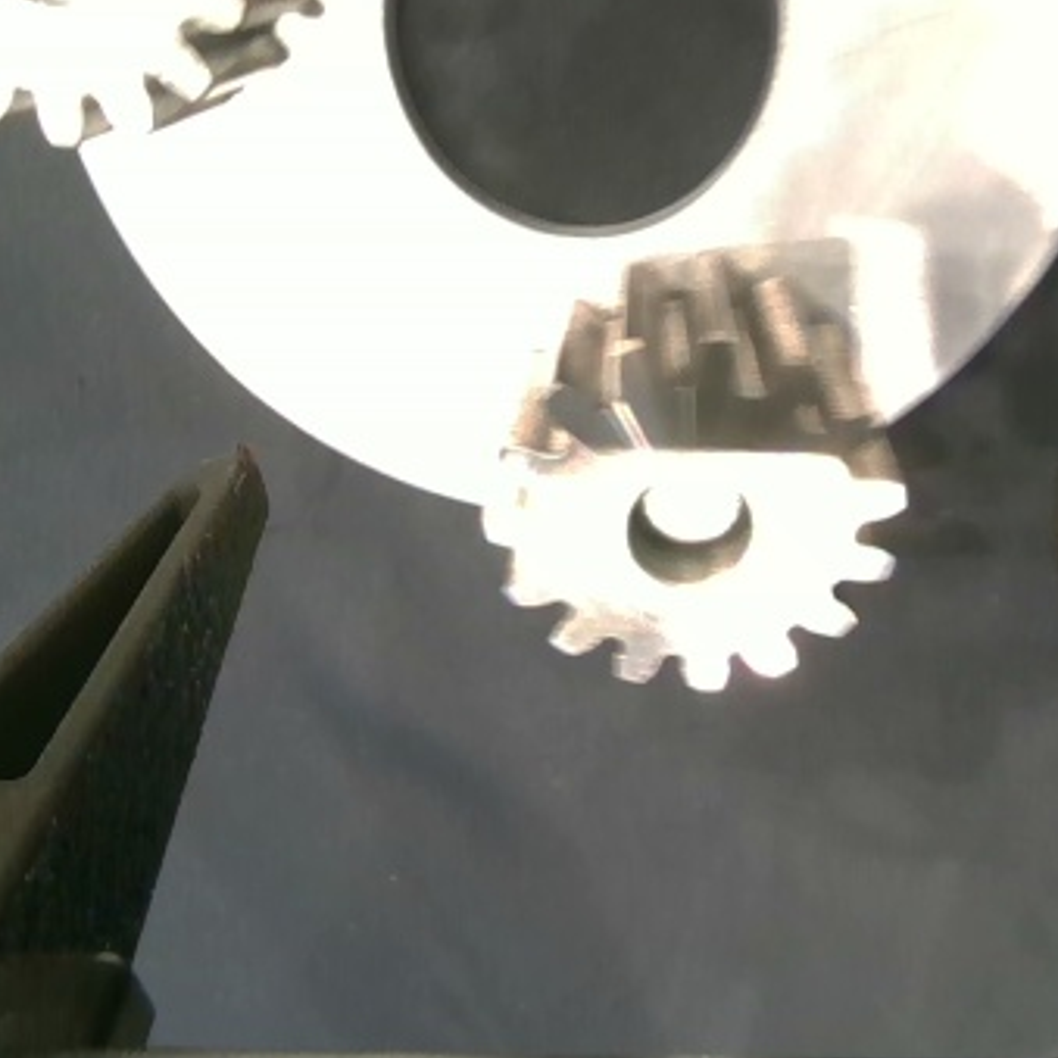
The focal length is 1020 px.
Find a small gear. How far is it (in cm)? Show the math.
Location: (703, 472)
Opposite edges: (486, 523), (881, 428)
Span in pixels = √((881 − 486)² + (523 − 428)²) = 406 px
Real span ≈ 4.7 cm
Distance = focal length × real span / span in pixels = 1020 × 4.7 / 406 = 11.8 cm
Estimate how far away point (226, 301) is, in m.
0.149
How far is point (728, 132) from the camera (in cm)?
13.7
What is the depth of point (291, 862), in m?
0.216
